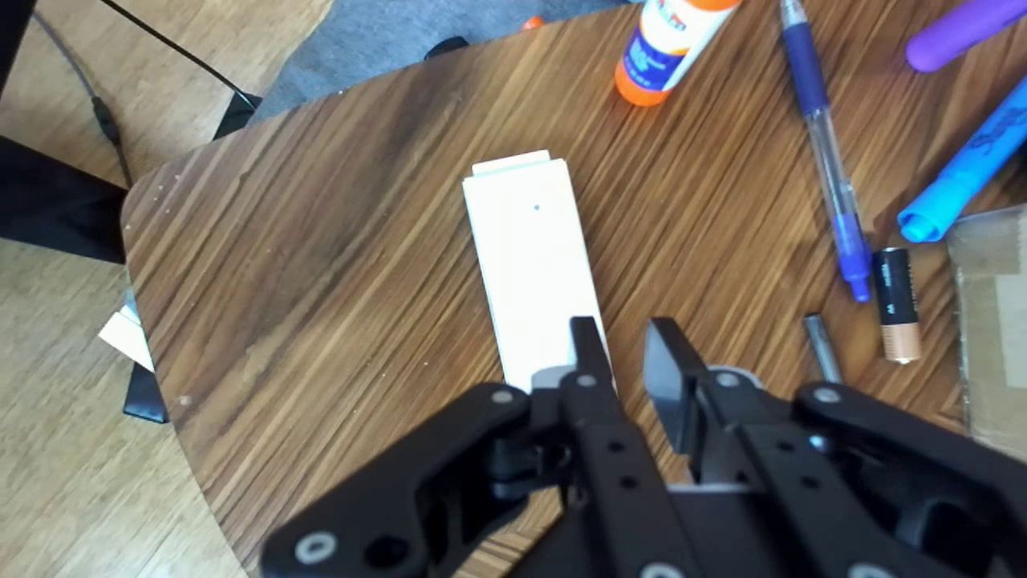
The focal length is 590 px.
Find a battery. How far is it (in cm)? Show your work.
Pixel: (893, 282)
Opposite edges: (888, 248), (905, 362)
Span in pixels = sqrt((905 - 888)^2 + (362 - 248)^2) = 115 px
Actual span ≈ 4.9 cm
Distance = focal length * actual span / span in pixels = 590 * 4.9 / 115 = 25.1 cm
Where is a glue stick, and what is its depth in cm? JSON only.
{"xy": [679, 22], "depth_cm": 19.7}
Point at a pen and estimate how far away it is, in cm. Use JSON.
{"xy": [839, 197], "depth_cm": 25.6}
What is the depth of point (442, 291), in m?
0.253
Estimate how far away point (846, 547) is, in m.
0.073
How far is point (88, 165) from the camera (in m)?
1.184
